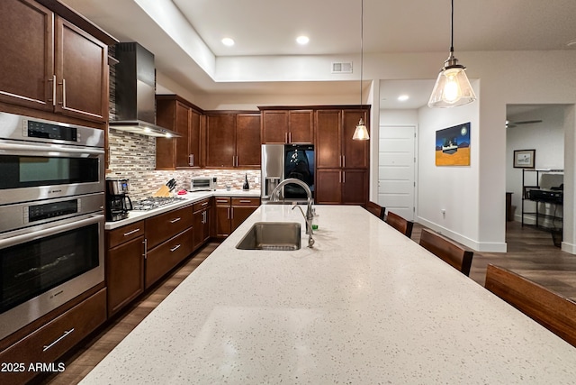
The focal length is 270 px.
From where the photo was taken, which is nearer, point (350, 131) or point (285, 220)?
point (285, 220)

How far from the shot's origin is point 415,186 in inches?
254

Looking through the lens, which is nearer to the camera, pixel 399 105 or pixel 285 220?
pixel 285 220

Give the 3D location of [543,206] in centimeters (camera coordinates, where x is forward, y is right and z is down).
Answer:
(639, 613, 32)

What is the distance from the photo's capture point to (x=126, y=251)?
2.29 meters

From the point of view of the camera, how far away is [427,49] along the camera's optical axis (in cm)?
401

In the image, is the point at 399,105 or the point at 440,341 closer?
the point at 440,341

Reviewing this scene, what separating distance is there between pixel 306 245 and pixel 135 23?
2.73 metres

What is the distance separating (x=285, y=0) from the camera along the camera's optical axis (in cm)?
289

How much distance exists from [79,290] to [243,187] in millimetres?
3295

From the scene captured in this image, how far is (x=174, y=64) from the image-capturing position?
11.9 ft

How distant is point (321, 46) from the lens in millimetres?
3953

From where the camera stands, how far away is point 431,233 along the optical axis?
1.53 meters

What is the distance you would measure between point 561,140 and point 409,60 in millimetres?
4510

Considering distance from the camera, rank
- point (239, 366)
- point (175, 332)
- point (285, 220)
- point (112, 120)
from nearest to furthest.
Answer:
point (239, 366) < point (175, 332) < point (285, 220) < point (112, 120)

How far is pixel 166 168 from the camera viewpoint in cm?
382

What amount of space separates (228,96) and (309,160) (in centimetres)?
206

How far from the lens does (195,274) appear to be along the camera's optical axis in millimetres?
1017

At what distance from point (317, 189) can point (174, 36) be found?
9.45 ft

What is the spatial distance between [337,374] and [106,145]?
2.29 m

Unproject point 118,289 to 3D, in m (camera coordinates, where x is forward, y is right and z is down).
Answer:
(2.21, -1.41, 0.81)

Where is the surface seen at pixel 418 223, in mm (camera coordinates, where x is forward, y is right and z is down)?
(6371, 3138, 733)

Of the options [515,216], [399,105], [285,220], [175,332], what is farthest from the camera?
[515,216]
